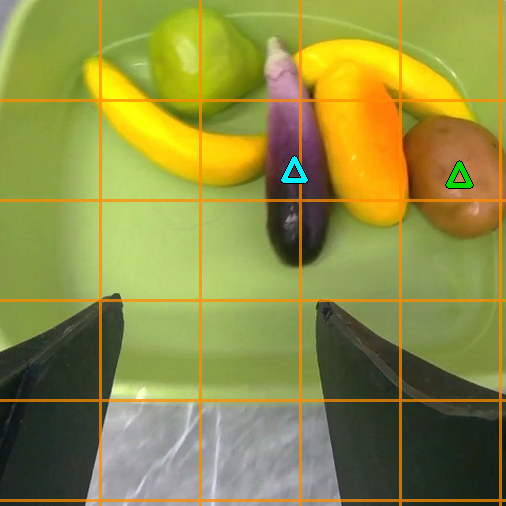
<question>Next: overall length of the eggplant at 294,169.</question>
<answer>14.5 centimeters</answer>
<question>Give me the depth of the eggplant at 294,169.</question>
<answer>30.2 centimeters</answer>
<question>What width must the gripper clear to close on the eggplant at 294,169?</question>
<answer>3.9 centimeters</answer>
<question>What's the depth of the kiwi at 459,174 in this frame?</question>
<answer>29.9 centimeters</answer>
